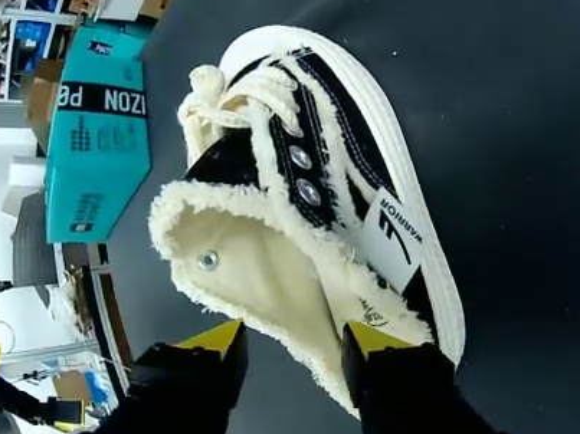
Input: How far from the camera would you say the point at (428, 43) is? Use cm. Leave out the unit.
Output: 14.6
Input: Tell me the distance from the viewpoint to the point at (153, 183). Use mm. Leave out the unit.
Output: 397
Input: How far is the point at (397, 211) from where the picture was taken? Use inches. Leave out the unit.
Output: 5.0
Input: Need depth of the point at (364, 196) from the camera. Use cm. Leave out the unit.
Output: 12.5
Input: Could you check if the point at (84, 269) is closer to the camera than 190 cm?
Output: Yes.
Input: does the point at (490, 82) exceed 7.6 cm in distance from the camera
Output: Yes.
